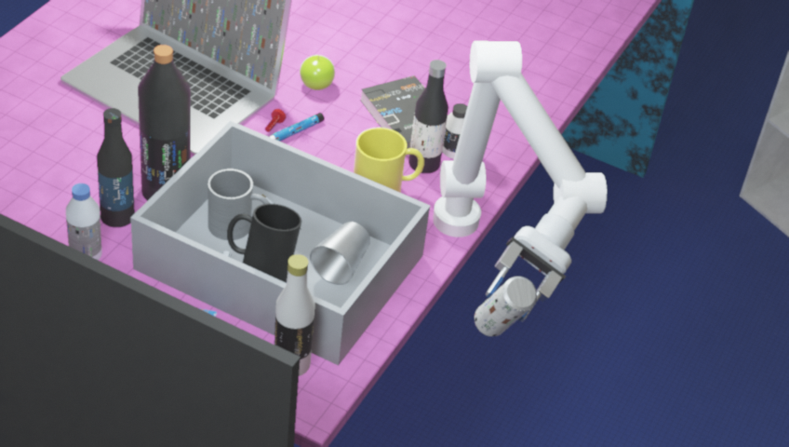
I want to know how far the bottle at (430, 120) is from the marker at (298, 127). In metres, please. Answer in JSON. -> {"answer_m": 0.28}
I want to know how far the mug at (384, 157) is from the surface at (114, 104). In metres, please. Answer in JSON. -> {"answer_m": 0.53}
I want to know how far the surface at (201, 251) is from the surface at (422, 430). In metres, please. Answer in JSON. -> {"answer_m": 1.05}
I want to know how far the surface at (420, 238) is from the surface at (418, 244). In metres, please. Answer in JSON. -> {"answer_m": 0.01}
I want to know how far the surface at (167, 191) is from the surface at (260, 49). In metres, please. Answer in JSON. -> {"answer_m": 0.46}
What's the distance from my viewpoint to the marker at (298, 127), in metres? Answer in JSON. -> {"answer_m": 2.77}
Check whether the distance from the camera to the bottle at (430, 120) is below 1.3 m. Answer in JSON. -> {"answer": false}
